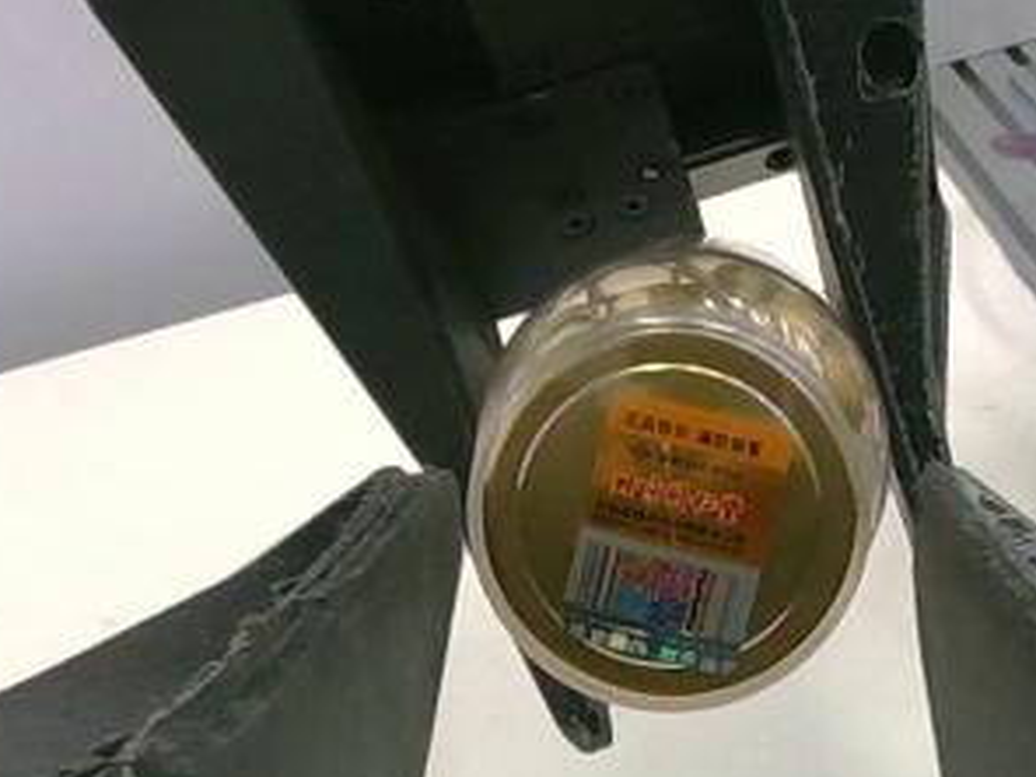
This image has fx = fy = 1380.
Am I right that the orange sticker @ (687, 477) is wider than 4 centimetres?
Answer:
No
